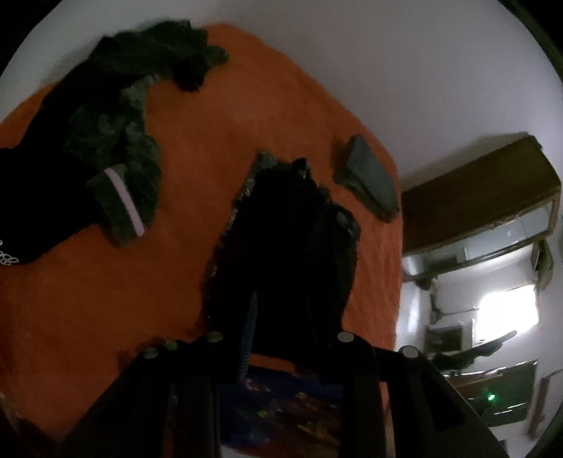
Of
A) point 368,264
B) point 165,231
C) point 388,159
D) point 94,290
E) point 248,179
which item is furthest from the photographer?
point 388,159

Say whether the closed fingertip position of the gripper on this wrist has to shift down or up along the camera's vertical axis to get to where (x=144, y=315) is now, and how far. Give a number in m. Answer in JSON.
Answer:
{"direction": "down", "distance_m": 0.101}

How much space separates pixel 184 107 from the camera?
17.44 inches

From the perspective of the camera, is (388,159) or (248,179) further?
(388,159)

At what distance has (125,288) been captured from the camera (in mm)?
299

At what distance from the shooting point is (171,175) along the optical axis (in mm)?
398

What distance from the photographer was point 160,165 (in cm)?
38.5

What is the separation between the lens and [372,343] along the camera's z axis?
0.673 metres

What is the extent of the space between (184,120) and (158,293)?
1.307 feet

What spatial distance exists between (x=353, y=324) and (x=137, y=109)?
808mm

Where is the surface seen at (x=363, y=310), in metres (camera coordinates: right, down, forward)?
(0.296, 0.252, 0.678)

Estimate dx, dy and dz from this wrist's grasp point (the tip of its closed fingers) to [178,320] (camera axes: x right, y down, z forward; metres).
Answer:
(-0.180, 0.116, 0.217)

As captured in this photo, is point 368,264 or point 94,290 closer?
point 94,290

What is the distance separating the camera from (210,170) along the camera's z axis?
0.459m

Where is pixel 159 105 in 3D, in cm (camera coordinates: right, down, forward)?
(-28.9, -32.3, 40.0)

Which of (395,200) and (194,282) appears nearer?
(194,282)

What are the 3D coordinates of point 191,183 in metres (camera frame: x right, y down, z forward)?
(-0.181, -0.115, 0.424)

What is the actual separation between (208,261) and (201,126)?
33.3 centimetres

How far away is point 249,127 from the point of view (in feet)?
1.845

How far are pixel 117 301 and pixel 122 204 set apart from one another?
16.3 cm

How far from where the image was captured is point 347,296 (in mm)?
598

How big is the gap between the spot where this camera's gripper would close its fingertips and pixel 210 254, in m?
0.317

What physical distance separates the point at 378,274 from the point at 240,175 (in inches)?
25.00

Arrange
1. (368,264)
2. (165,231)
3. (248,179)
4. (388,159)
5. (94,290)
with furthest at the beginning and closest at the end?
(388,159) > (368,264) > (248,179) > (165,231) > (94,290)

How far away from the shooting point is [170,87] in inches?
16.69

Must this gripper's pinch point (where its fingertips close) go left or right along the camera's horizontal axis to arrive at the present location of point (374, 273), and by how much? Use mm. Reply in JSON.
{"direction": "right", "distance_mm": 371}

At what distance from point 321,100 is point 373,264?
791 mm
